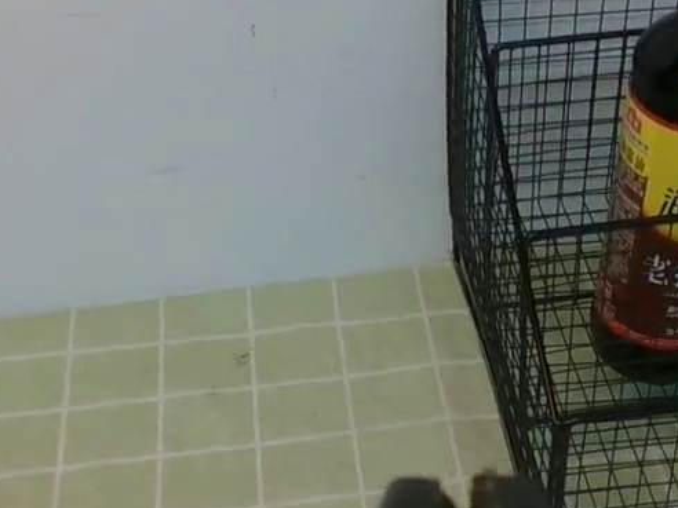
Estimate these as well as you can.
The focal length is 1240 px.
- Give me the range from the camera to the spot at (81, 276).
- 69.3 centimeters from the camera.
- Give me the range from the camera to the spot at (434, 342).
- 66.3 centimeters from the camera.
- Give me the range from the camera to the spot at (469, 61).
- 56.7 centimeters from the camera.
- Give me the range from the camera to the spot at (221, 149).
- 65.0 centimeters from the camera.
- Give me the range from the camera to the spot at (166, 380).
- 65.5 centimeters from the camera.
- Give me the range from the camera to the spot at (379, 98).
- 64.2 centimeters from the camera.
